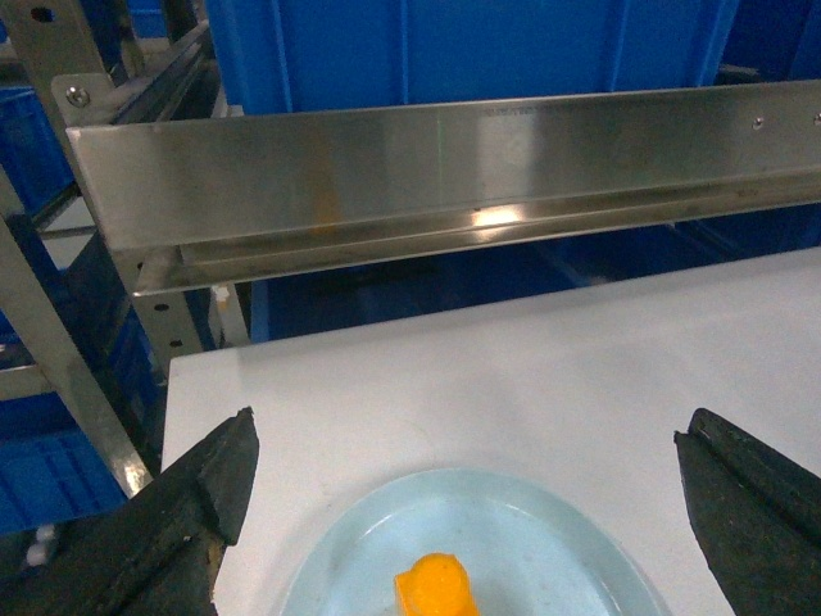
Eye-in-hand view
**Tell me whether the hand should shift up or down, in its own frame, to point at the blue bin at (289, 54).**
Up.

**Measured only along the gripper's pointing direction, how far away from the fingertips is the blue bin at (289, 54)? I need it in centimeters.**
About 23.9 cm.

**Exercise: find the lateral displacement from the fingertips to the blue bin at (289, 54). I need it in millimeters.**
Left 79 mm.

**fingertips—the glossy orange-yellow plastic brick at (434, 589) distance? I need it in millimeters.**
About 146 mm.

